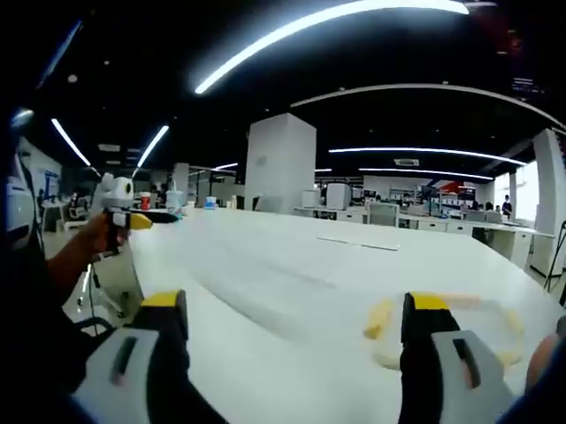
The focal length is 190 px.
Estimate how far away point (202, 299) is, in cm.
21.4
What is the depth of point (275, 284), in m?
0.29
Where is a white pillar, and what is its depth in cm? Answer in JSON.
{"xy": [281, 141], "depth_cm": 336.6}
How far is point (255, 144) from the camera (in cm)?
375.2
